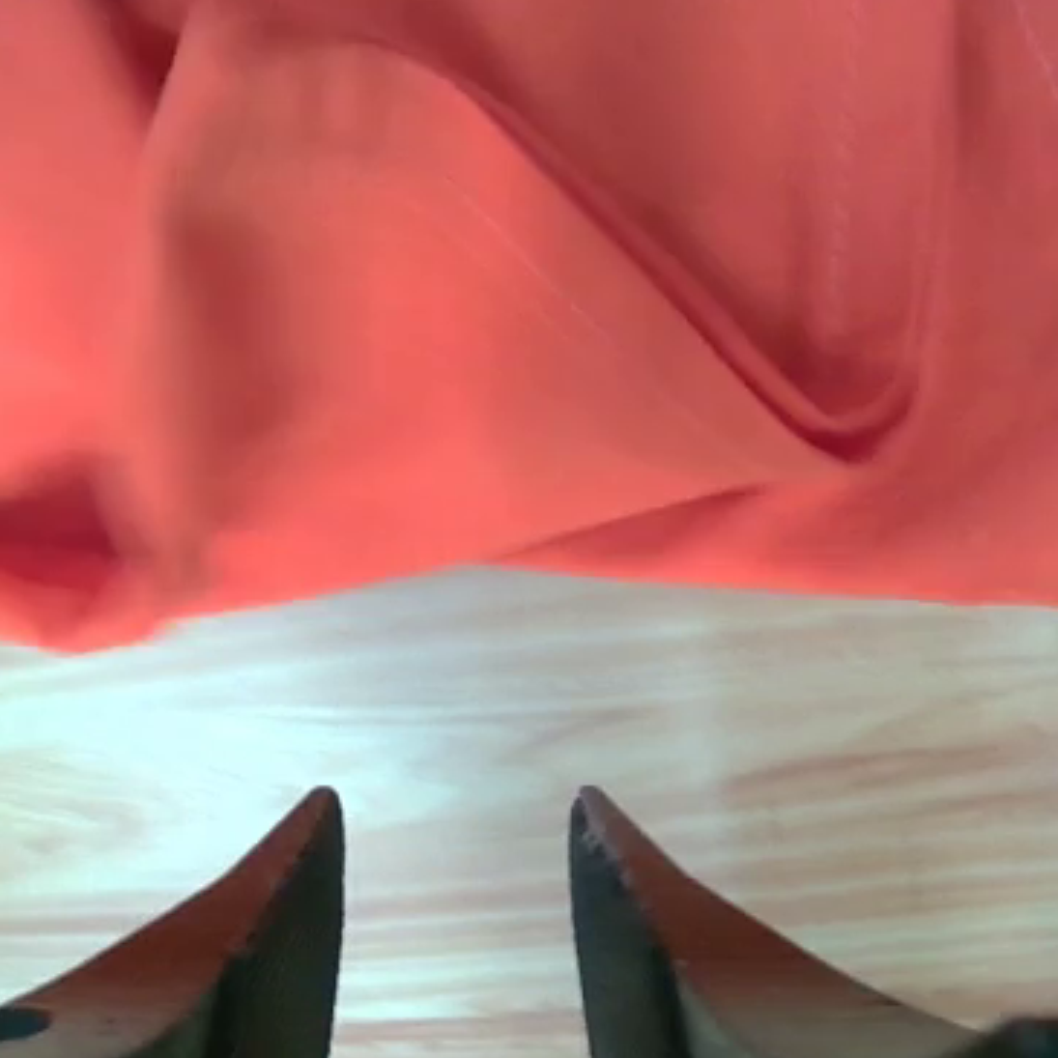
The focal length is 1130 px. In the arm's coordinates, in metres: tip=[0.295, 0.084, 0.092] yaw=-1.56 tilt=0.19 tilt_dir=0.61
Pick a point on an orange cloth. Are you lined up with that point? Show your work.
Orange cloth: pixel (56, 308)
Going straight down, the gripper lands at: (505, 501)
Offset right in the image: about -0.076 m
Offset up in the image: about 0.036 m
Image right, in the arm's axes = (cos(yaw), sin(yaw)) = (cos(-1.56), sin(-1.56)) = (0.011, -1.000)
Image up, in the arm's axes = (-sin(yaw), cos(yaw)) = (1.000, 0.011)
Move = offset right * image right + offset up * image up = -0.076 * (0.011, -1.000) + 0.036 * (1.000, 0.011) = (0.035, 0.076) m
Goal = tip + move = (0.295, 0.084) + (0.035, 0.076) = (0.330, 0.160) m
Distance to move = sqrt(0.035^2 + 0.076^2) = 0.084 m
Lined up (within 0.02 m)? 0.084 >= 0.02, so no
